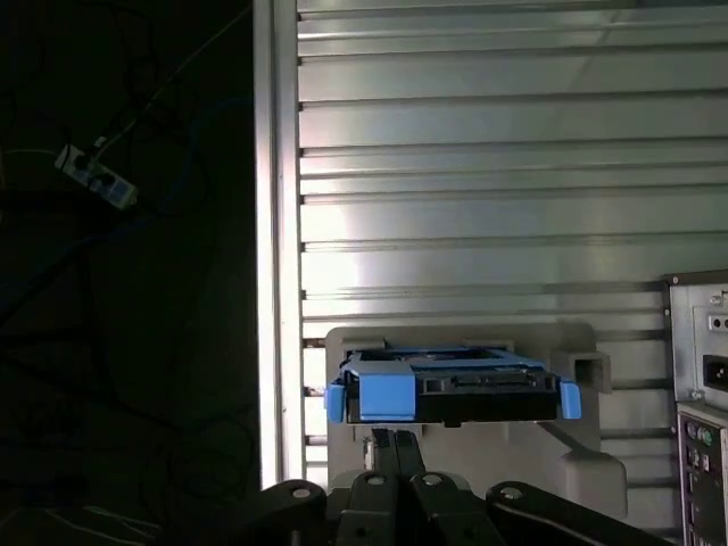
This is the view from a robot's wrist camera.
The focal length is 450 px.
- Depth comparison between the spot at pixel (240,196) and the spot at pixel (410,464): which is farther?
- the spot at pixel (240,196)
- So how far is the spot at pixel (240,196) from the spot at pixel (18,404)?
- roughly 812 mm
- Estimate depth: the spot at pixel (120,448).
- roughly 1189 mm
